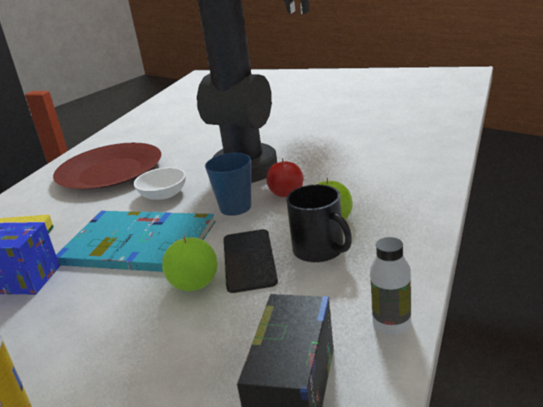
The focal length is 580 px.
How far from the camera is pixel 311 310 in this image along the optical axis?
0.623 m

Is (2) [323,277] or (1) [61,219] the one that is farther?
(1) [61,219]

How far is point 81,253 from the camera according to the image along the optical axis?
0.910m

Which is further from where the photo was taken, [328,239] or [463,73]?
[463,73]

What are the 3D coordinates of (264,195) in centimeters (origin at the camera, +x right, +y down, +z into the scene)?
(-1.2, -1.4, 103.8)

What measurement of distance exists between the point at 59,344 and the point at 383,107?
0.905m

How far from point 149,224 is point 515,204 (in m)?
1.835

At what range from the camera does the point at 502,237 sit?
217.2cm

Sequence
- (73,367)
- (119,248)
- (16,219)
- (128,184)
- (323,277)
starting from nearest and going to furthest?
(73,367) → (323,277) → (119,248) → (16,219) → (128,184)

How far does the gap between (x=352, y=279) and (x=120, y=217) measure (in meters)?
0.430

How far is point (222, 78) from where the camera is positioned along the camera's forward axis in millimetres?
1021

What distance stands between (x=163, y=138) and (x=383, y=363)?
865mm

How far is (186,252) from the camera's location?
77.7 cm

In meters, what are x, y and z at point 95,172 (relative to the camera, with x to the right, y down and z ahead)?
(-0.366, -0.065, 1.215)

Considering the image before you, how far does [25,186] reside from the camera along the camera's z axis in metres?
1.207

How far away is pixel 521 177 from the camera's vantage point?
2.558m

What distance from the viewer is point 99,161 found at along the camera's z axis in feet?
4.145

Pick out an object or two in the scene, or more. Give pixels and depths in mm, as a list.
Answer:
- book (132, 239): 929 mm
- bottle (390, 287): 653 mm
- box (2, 258): 826 mm
